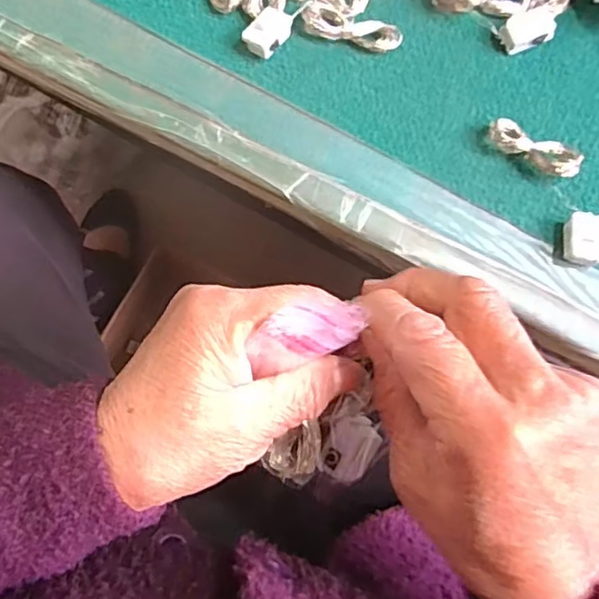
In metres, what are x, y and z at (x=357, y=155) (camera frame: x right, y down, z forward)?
(0.032, -0.088, 0.365)

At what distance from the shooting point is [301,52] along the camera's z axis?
0.373 m

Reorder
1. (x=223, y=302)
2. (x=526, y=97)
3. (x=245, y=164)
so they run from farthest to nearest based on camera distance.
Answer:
(x=526, y=97) → (x=245, y=164) → (x=223, y=302)

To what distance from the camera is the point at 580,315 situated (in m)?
0.369

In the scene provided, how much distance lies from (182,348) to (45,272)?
0.875 ft

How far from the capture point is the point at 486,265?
1.195 feet

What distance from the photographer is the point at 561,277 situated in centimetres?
37.3

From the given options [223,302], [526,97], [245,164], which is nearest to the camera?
[223,302]

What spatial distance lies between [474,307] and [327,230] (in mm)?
149

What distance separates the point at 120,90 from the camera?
34.2 centimetres

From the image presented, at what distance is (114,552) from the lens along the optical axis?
0.258 metres

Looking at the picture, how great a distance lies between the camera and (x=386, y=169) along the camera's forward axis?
366 mm

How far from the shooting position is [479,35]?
15.76 inches

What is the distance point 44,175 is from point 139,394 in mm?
658

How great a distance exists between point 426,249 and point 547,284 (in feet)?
0.233

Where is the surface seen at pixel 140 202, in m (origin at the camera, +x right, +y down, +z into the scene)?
(-0.253, -0.152, 0.891)

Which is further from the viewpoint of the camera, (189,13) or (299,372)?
(189,13)

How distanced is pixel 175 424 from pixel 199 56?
253 mm

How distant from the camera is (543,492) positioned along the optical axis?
208 millimetres

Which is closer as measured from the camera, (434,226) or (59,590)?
(59,590)

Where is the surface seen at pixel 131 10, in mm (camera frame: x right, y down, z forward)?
(-109, -185, 360)

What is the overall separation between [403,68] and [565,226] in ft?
0.443

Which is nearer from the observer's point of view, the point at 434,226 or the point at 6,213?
the point at 434,226
